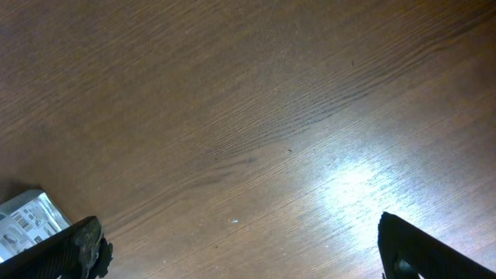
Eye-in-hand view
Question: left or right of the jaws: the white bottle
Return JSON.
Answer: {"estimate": "left"}

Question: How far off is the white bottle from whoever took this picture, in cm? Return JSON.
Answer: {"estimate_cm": 25.4}

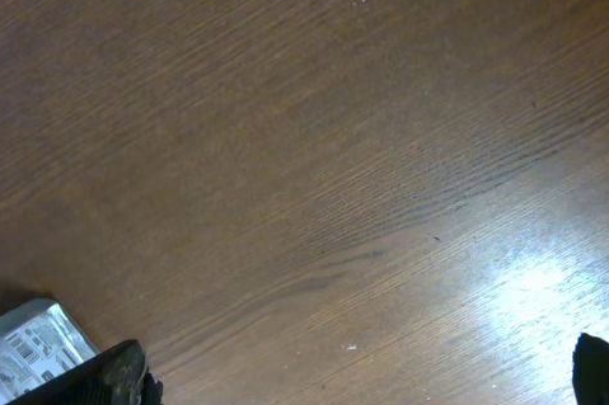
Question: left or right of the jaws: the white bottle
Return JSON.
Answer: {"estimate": "left"}

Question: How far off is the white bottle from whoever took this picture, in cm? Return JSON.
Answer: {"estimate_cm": 25.2}

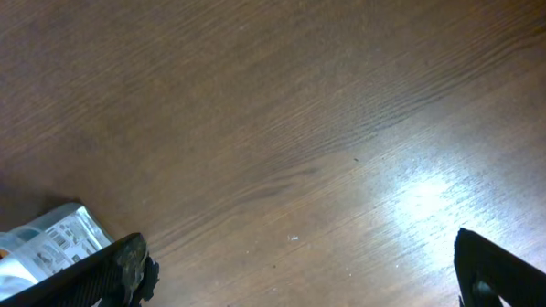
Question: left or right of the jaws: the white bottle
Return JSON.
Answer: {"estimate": "left"}

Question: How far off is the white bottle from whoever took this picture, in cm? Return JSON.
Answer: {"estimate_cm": 25.4}

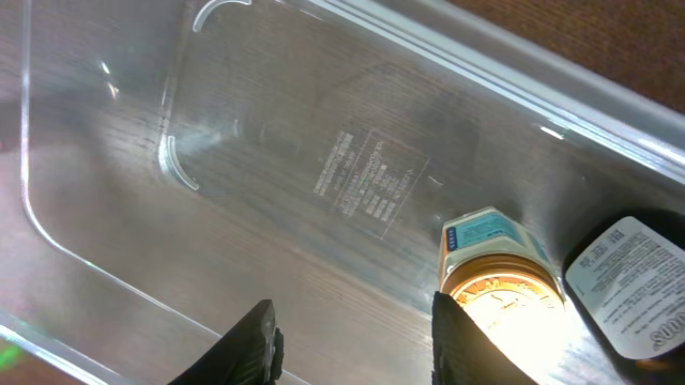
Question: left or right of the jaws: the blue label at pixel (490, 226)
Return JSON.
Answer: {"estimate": "right"}

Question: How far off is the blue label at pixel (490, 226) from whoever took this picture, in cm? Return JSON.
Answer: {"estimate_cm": 13.5}

